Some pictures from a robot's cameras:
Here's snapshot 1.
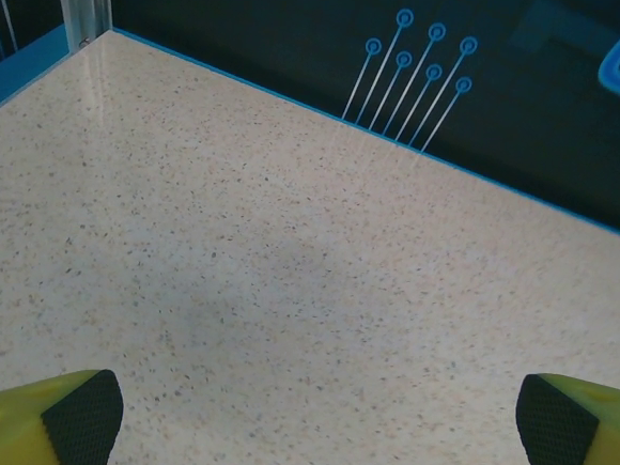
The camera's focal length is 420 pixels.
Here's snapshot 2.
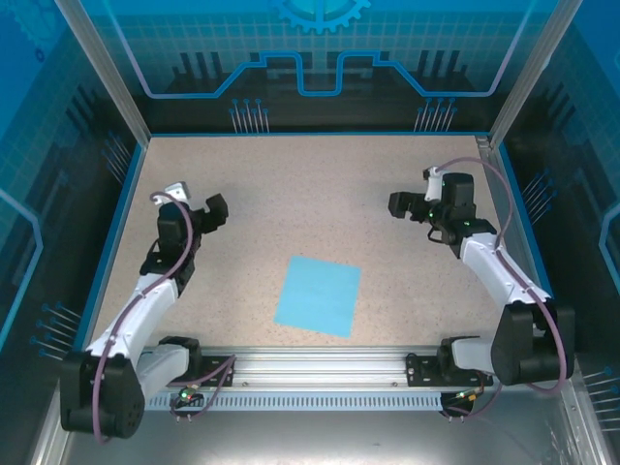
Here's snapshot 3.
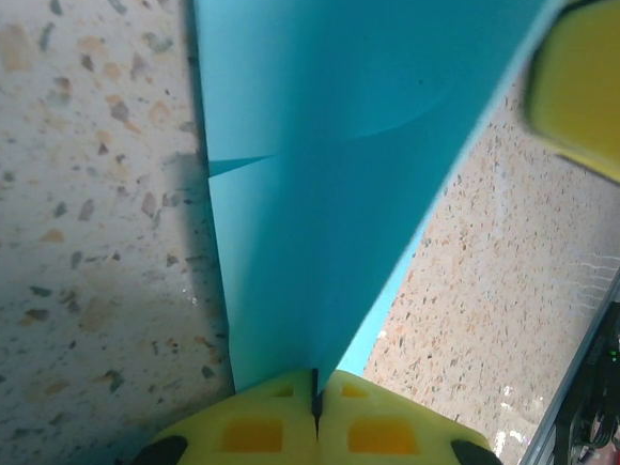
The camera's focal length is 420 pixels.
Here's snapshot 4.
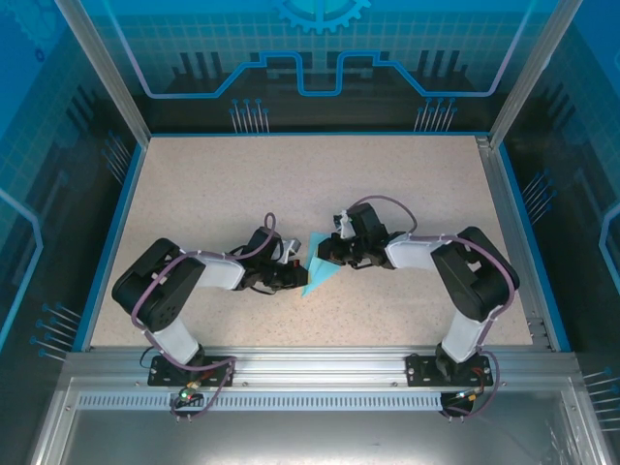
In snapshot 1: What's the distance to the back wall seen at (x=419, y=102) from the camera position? about 50 cm
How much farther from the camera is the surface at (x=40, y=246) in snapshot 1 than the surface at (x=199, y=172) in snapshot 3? 22 cm
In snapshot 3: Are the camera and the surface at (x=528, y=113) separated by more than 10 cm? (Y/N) N
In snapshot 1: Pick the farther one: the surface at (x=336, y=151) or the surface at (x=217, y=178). the surface at (x=336, y=151)
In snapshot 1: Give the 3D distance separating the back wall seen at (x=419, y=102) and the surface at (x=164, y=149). about 30 cm
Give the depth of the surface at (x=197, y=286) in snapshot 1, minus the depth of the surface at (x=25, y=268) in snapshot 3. 26 cm
